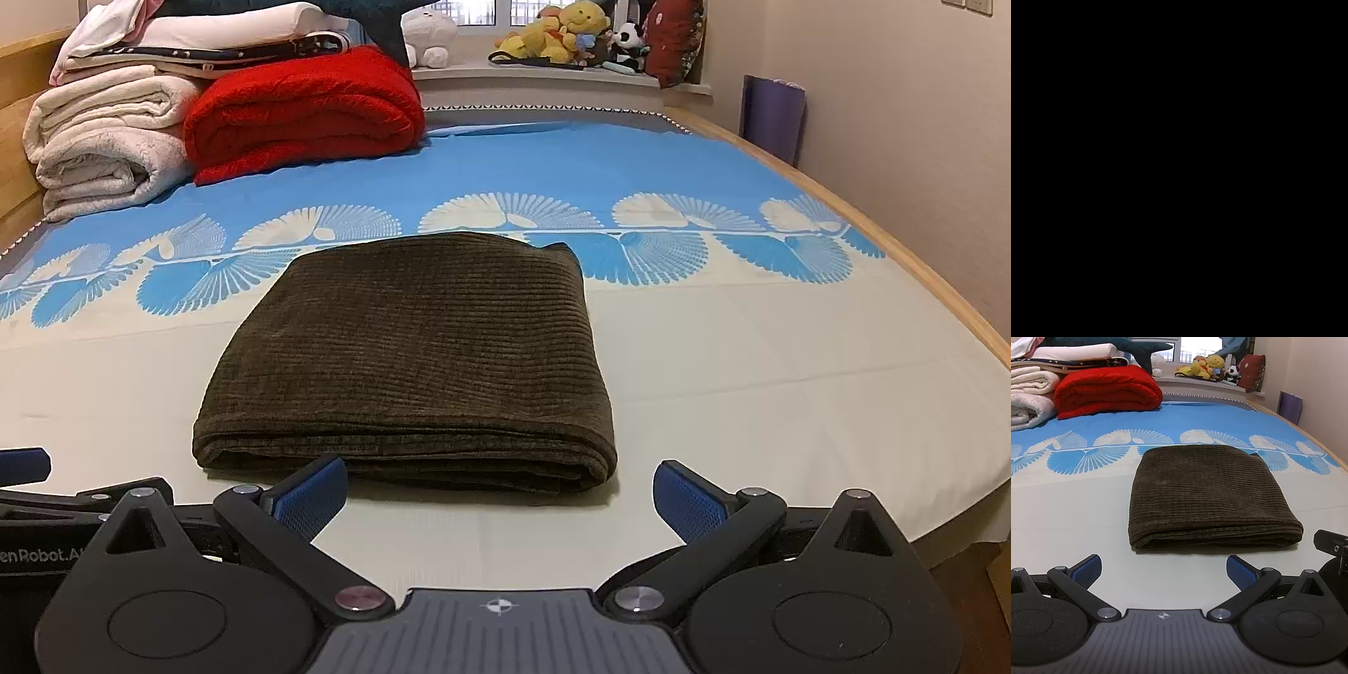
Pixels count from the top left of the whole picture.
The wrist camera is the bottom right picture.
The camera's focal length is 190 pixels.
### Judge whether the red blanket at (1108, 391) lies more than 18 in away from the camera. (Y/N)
Y

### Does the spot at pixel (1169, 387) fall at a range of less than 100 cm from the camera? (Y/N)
N

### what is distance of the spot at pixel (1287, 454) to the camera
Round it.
69 cm

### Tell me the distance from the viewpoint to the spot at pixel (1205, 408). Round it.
108 cm

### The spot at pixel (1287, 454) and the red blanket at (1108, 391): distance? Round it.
86 cm

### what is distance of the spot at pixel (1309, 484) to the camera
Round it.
53 cm

